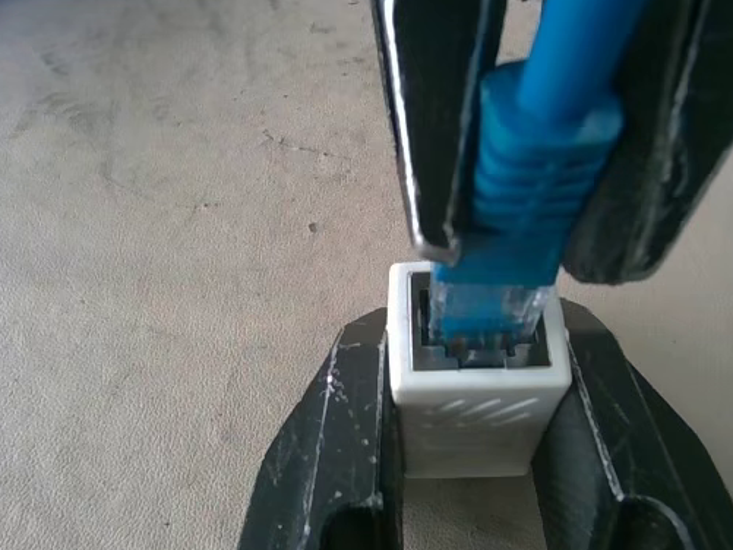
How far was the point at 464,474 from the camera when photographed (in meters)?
0.08

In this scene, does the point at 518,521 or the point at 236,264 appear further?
the point at 236,264

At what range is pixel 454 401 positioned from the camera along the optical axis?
0.235ft

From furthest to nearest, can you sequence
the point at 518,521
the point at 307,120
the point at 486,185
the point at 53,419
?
the point at 307,120, the point at 53,419, the point at 518,521, the point at 486,185

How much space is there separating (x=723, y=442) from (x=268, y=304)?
3.13 inches

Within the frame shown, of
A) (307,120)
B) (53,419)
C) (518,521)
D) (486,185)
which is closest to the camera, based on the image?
(486,185)

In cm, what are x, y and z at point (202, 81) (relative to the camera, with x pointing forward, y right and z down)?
(14.3, -3.9, -4.7)

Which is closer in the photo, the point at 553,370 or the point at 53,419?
the point at 553,370

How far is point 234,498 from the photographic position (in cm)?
8.6

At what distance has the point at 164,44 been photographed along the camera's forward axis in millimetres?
151

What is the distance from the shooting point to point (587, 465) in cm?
6.4

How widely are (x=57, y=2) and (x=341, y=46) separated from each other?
78 millimetres

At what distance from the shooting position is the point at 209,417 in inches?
3.72

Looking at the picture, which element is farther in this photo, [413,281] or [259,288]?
[259,288]

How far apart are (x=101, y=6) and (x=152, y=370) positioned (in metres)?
0.11

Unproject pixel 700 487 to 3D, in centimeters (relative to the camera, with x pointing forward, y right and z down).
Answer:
(5.8, 3.5, 2.3)

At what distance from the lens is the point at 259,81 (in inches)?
5.65

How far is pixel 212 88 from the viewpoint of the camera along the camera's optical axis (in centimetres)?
14.2

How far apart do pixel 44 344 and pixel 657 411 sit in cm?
9.9

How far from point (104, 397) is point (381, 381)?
0.05 m

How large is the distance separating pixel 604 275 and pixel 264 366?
6.0cm

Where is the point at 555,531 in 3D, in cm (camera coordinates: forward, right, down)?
(7.7, 2.6, 3.6)

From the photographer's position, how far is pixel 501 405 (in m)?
0.07
